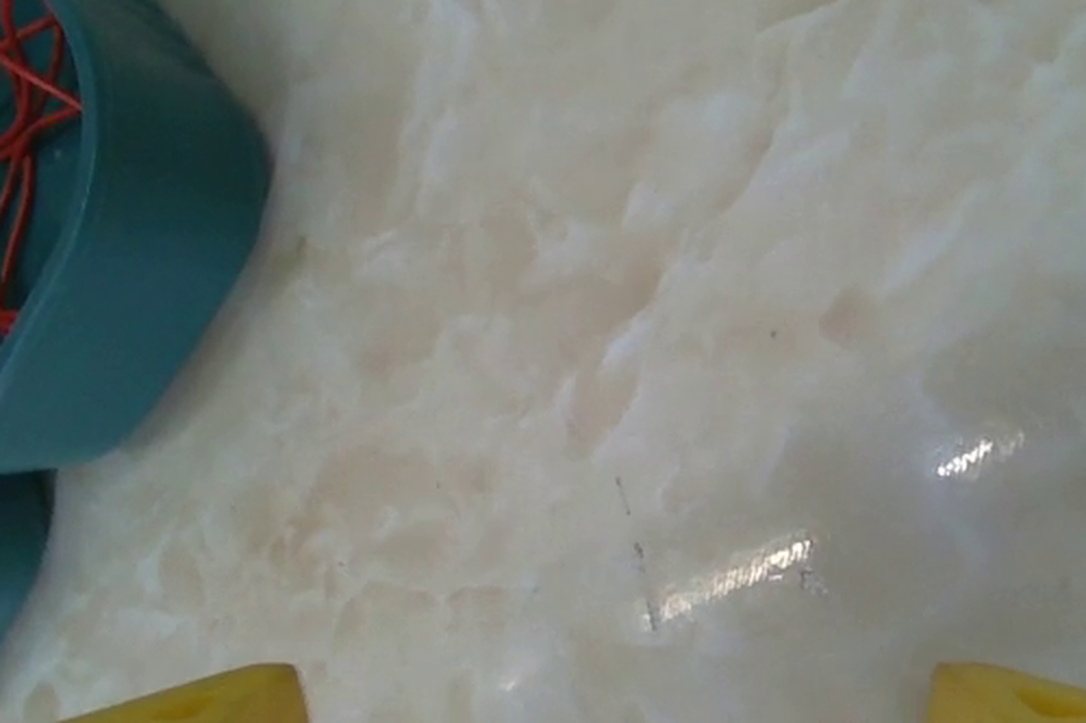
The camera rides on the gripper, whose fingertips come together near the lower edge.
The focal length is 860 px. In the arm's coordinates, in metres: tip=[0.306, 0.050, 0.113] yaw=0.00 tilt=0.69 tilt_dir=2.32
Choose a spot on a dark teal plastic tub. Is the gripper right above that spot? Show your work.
Dark teal plastic tub: pixel (155, 189)
Spot straight below the gripper: (848, 562)
Gap right in the picture ≈ -0.164 m
Gap up in the picture ≈ 0.091 m
Picture right, in the arm's axes = (cos(yaw), sin(yaw)) = (cos(0.00), sin(0.00)) = (1.000, 0.000)
Picture up, in the arm's axes = (-sin(yaw), cos(yaw)) = (0.000, 1.000)
Move = gap right × picture right + gap up × picture up = -0.164 × (1.000, 0.000) + 0.091 × (0.000, 1.000) = (-0.164, 0.091) m
Target = tip + move = (0.306, 0.050) + (-0.164, 0.091) = (0.142, 0.141) m
Distance to move = √((-0.164)² + 0.091²) = 0.188 m
Lined up (within 0.02 m)? 0.188 ≥ 0.02, so no
